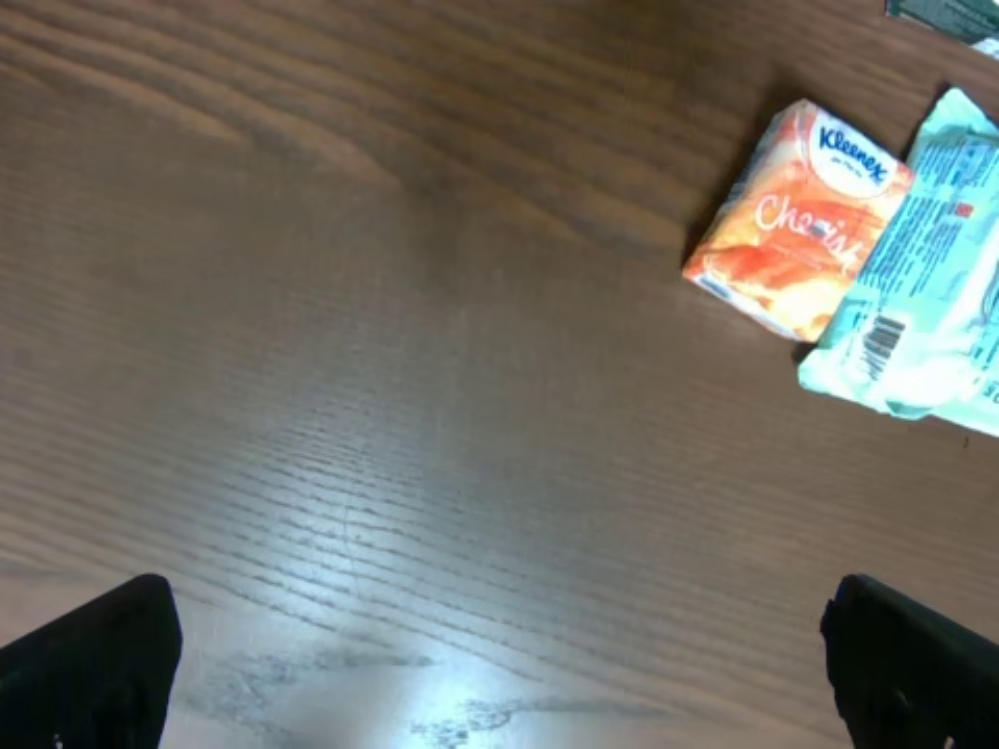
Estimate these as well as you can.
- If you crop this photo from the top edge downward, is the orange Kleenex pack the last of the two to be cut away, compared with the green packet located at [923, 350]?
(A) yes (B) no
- (B)
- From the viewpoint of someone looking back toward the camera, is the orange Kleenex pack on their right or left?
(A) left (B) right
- (A)
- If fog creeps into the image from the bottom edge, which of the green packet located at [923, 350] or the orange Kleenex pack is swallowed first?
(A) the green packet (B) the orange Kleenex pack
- (A)
